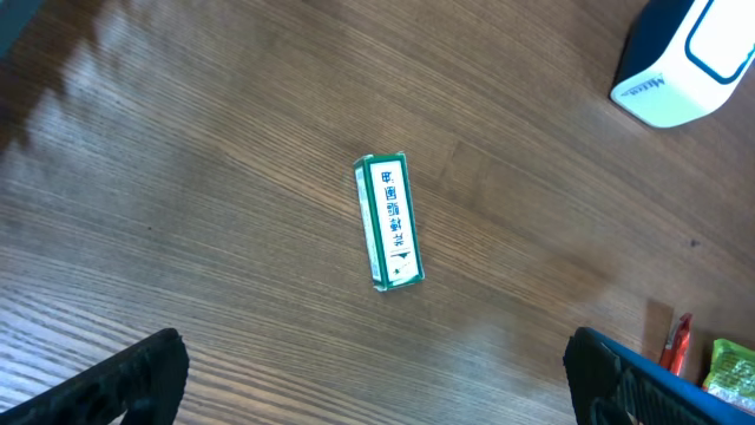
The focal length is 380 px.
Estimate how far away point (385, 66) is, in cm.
30.5
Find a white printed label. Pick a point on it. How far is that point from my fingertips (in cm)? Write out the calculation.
Where the fingertips would meet: pixel (375, 349), depth ≈ 9.5 cm
White printed label: pixel (389, 184), depth ≈ 27.2 cm
Forward = object depth - fingertip depth = 27.2 - 9.5 = 17.7 cm
Right of the fingertips ≈ 0.8 cm
Down from the fingertips ≈ -5.4 cm
Total distance = √(forward² + right² + down²) = √(17.7² + 0.8² + (-5.4)²) = 18.5 cm
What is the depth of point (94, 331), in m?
0.234
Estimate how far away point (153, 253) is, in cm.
24.6
